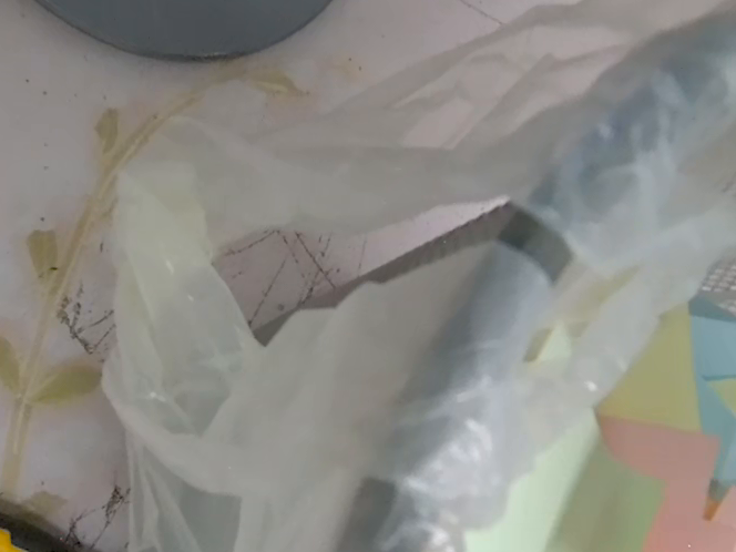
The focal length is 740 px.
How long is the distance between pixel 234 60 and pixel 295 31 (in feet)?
0.099

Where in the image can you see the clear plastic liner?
(228, 410)

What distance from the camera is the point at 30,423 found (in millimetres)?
295

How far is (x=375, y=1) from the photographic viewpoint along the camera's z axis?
375 millimetres

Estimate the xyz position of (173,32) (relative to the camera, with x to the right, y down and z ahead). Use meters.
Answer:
(-0.085, -0.097, 0.325)

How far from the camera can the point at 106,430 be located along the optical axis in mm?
307

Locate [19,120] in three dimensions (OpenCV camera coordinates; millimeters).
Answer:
(-145, -60, 303)

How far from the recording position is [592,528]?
0.199 metres

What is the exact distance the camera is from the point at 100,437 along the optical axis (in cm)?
30.6

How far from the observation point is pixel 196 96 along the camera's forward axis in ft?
1.099

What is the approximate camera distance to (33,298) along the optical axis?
299 mm

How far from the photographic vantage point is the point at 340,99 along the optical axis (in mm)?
365

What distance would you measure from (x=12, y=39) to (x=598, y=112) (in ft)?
0.919
